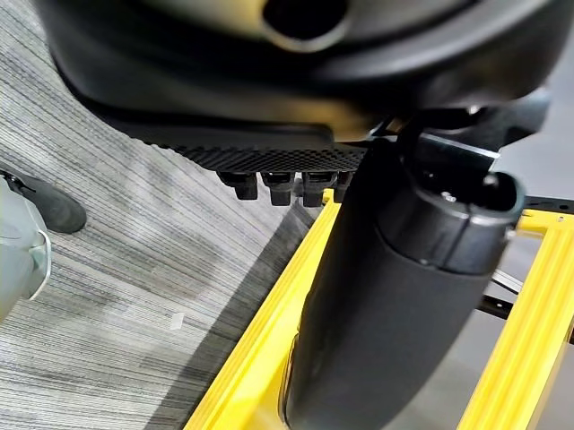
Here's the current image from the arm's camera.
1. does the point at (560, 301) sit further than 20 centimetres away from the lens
Yes
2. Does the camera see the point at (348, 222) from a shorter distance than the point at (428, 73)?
No
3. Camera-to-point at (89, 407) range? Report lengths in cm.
55.1
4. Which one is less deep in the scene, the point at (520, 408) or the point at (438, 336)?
point at (438, 336)
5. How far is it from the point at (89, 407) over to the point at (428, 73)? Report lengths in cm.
78.4
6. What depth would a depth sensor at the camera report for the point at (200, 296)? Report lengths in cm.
64.7
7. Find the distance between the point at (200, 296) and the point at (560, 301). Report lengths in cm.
64.3
